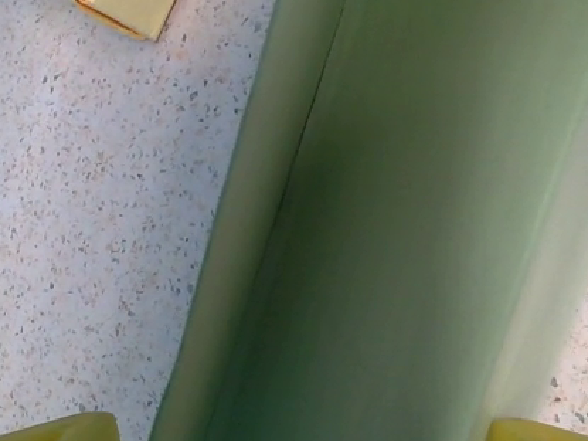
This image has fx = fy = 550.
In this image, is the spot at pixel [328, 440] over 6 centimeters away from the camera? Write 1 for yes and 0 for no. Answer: 1
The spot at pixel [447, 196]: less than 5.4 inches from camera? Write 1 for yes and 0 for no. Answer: 1
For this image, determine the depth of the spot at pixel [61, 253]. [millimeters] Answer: Estimated at 274 millimeters.
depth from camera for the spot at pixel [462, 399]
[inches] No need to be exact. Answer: The camera is 3 inches from the spot at pixel [462, 399].
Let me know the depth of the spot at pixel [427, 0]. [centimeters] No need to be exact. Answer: It's roughly 9 centimeters from the lens.
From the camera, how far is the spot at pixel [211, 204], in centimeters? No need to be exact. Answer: 23 centimeters, roughly.
